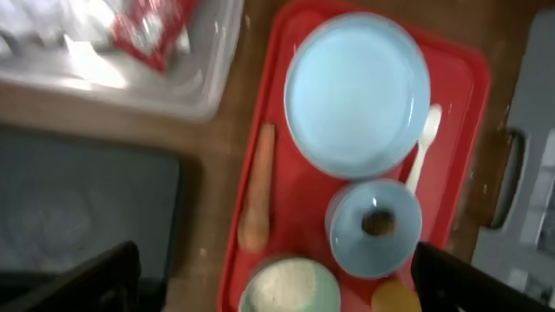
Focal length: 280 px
(1) If the gripper moved left, as seen from its wrist camera, would that carry it toward the red wrapper?
Solution: Yes
(2) In the camera's view, which way, right or left, should the red wrapper be pushed to move it toward the gripper?
Solution: Right
